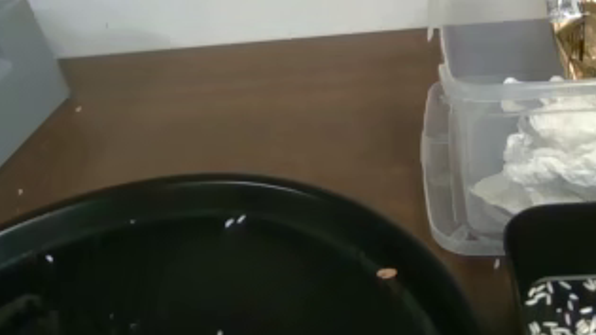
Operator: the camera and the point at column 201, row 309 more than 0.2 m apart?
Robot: yes
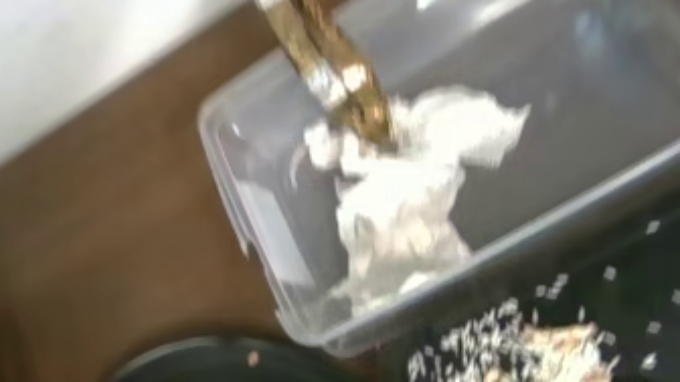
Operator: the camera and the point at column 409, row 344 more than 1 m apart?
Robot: no
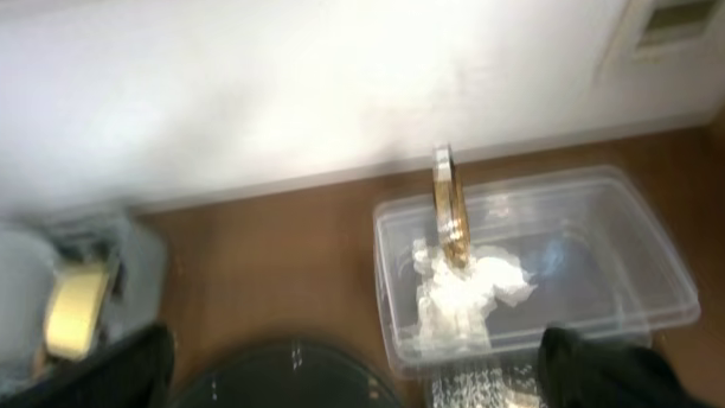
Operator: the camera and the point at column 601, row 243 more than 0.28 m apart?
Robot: yes
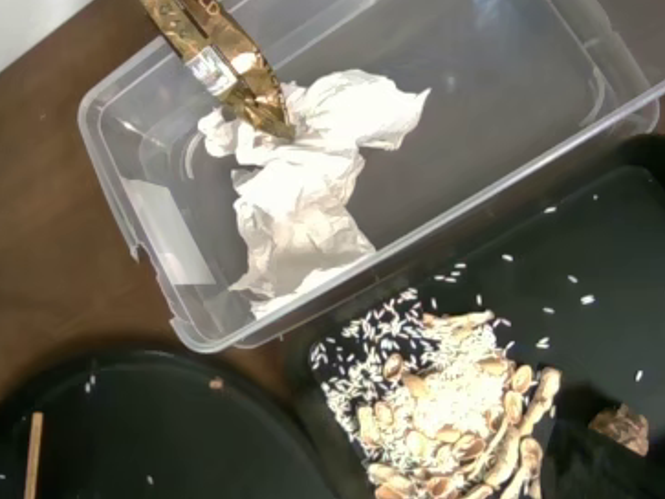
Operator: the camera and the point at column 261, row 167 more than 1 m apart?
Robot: no
